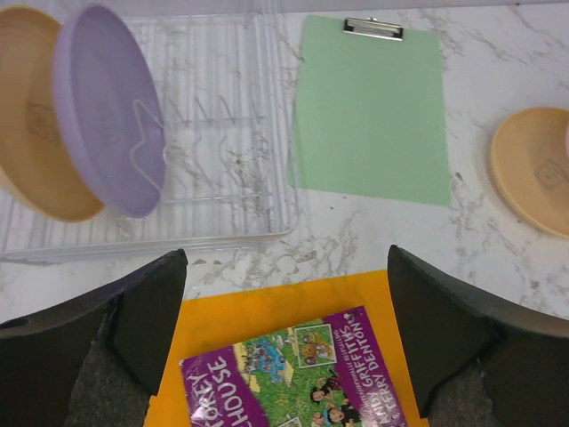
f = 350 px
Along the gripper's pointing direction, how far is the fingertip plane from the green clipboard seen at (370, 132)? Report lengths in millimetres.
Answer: around 315 mm
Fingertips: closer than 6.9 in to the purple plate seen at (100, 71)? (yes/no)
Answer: no
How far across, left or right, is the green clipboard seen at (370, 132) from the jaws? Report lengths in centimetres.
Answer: right: 11.4 cm
